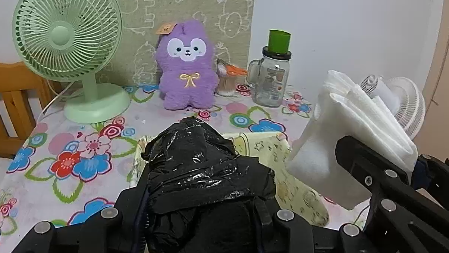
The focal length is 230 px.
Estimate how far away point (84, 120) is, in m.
0.470
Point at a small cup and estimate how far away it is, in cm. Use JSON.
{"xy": [228, 81], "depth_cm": 57.8}
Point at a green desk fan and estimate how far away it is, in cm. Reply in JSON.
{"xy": [70, 44], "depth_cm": 34.1}
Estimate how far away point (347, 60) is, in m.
0.674
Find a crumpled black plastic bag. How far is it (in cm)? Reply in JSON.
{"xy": [208, 197], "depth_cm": 8.5}
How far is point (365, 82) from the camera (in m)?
0.618
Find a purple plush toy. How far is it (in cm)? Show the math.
Position in the image: (187, 70)
Endpoints: (158, 68), (216, 62)
Size in the image = √((216 − 158)² + (68 − 62)²) = 58 px
Physical size ≈ 13.8 cm
Depth = focal length × physical size / size in the image = 230 × 13.8 / 58 = 54.7 cm
